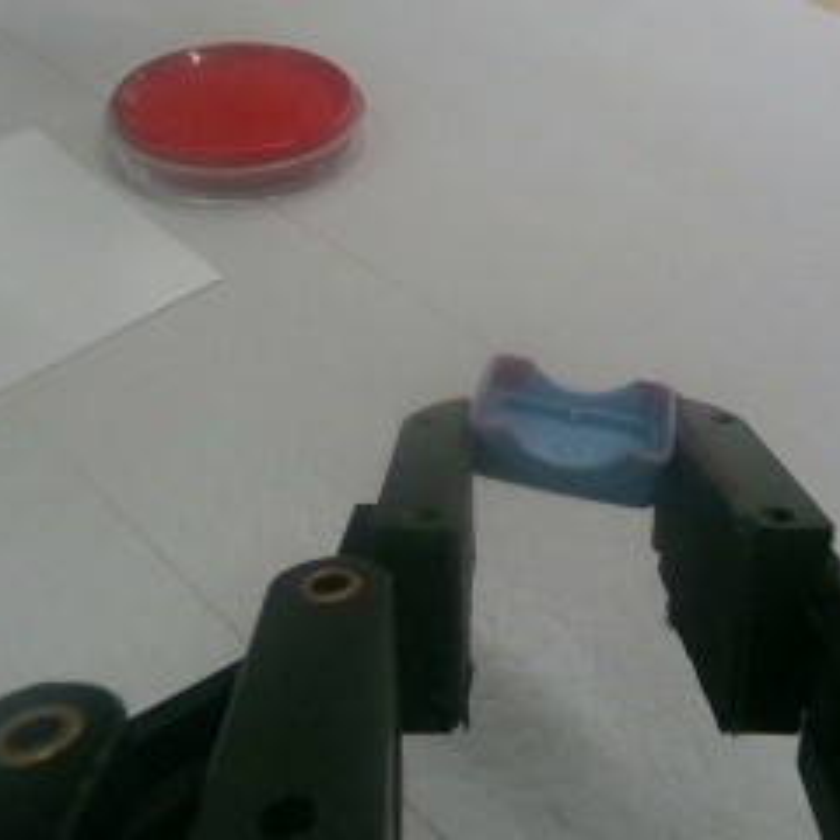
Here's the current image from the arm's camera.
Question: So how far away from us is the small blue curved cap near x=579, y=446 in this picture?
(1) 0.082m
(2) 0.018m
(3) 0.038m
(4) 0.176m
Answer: (1)

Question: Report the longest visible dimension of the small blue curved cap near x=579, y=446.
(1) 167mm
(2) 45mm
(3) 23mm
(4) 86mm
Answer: (3)

